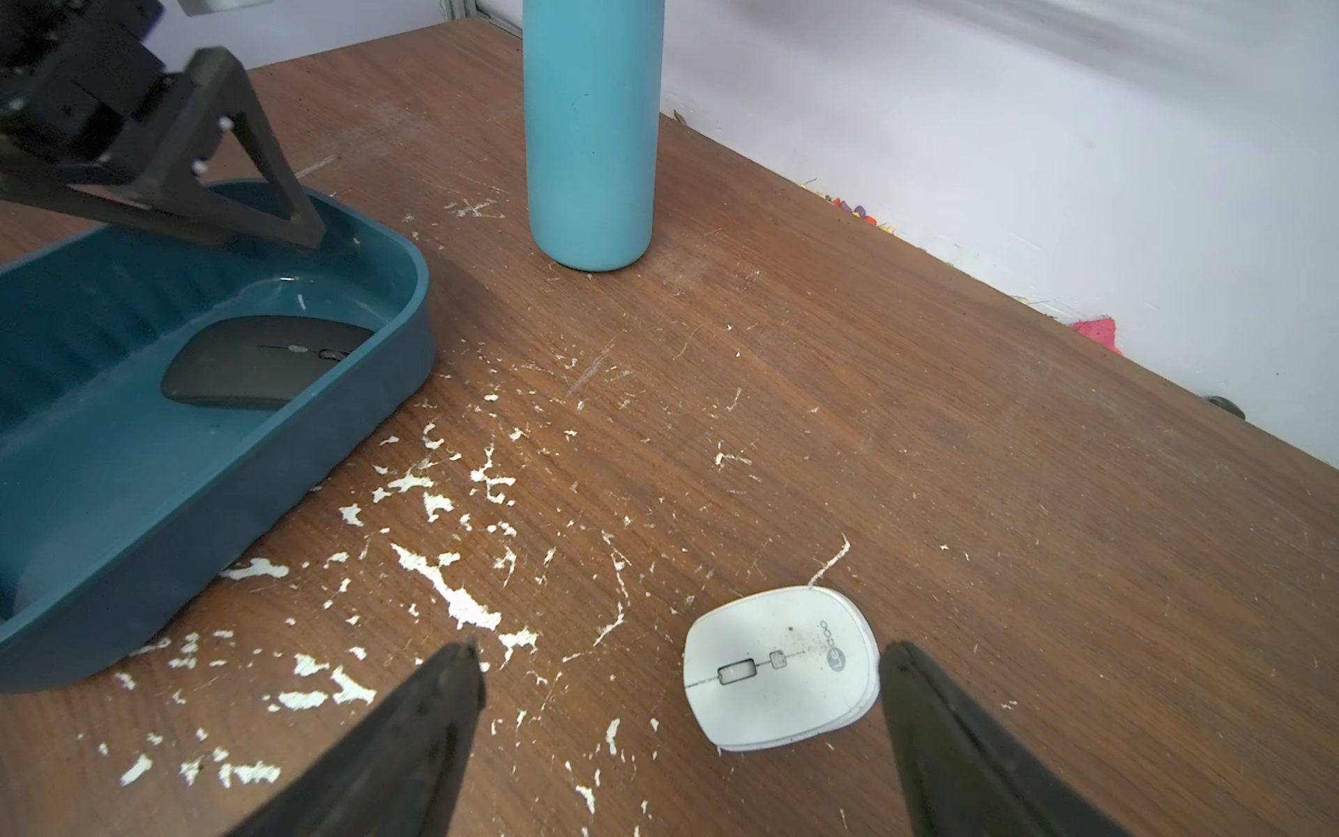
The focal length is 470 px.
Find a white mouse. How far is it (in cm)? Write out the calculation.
Pixel: (778, 652)
Opposite edges: (687, 695), (874, 637)
Size in pixels = √((874 - 687)² + (695 - 637)²) = 196 px
Physical size ≈ 9.3 cm
Depth = focal length × physical size / size in pixels = 470 × 9.3 / 196 = 22.3 cm
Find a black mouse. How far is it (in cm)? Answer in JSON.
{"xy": [248, 364], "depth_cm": 25.3}
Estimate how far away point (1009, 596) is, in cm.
28.1
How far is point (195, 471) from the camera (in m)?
0.24
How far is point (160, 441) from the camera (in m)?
0.24
